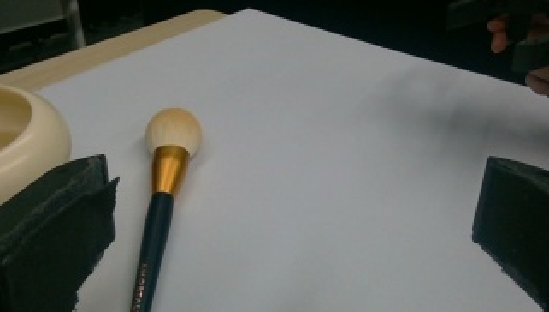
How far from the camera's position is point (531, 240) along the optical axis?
0.255 ft

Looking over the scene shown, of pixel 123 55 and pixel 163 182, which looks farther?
pixel 123 55

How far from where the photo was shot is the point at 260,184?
306 millimetres

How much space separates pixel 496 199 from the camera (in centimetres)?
8.5

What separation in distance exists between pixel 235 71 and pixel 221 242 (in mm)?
263

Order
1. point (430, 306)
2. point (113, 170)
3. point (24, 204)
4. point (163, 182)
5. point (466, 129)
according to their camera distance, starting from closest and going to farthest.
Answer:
point (24, 204)
point (430, 306)
point (163, 182)
point (113, 170)
point (466, 129)

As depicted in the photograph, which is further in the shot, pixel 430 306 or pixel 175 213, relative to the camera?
pixel 175 213

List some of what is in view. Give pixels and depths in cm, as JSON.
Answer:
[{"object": "brush", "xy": [153, 222], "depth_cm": 24.3}]

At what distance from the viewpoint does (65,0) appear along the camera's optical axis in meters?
1.600

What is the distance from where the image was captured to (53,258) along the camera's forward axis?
0.211 feet

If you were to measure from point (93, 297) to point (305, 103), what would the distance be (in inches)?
11.16

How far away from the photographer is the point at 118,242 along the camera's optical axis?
0.806 ft

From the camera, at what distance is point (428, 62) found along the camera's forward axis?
54.1 cm

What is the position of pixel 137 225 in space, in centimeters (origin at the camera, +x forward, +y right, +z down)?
(25.9, -9.6, 4.9)

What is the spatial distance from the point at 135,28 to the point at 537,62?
2.365 metres

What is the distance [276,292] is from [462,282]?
127 mm

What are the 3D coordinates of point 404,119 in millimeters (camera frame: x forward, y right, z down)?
(412, 142, -41)

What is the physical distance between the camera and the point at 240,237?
0.262 metres
